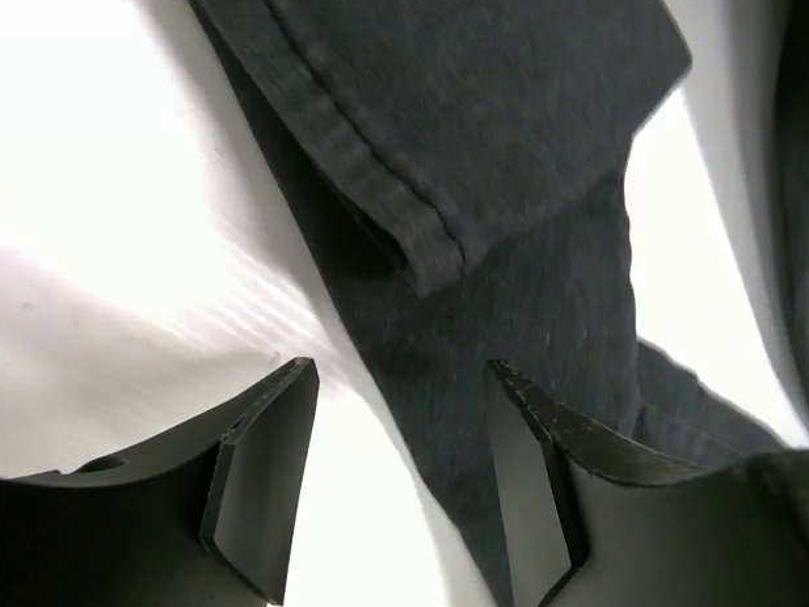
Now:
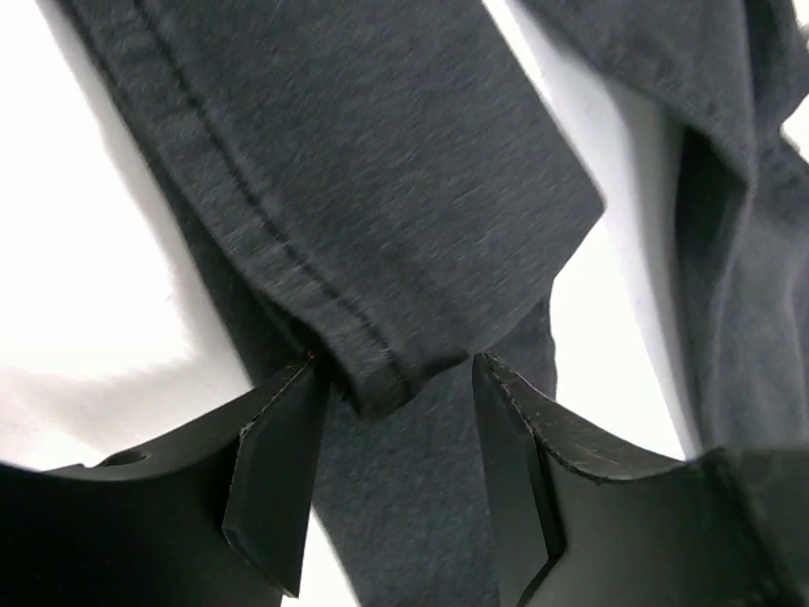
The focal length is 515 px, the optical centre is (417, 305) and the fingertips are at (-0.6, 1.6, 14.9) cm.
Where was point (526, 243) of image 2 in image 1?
[599, 96]
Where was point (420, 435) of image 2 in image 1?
[480, 302]
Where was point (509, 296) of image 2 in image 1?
[580, 157]
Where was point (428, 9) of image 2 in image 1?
out of view
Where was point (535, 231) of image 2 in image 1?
[610, 83]
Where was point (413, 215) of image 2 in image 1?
[476, 62]
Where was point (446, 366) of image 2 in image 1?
[506, 230]
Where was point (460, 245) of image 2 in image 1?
[528, 98]
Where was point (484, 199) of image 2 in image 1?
[554, 45]
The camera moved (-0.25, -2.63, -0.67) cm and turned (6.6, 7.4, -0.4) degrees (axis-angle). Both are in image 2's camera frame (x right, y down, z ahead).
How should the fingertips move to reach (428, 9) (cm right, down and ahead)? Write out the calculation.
Same point in image 1: out of view, so can't triangulate
Depth by eye: about 15.0 cm
Right of the camera = (x - centre x) * depth / focal length = (428 - 417) * 15.0 / 515 = 0.3 cm
Down from the camera = (y - centre y) * depth / focal length = (9 - 305) * 15.0 / 515 = -8.6 cm
Offset = (right, down, depth) - fingertips = (0.3, -8.6, 15.0) - (-0.6, 1.6, 14.9) = (0.9, -10.2, 0.1) cm
If I closed now, would that point be between the fingertips? no
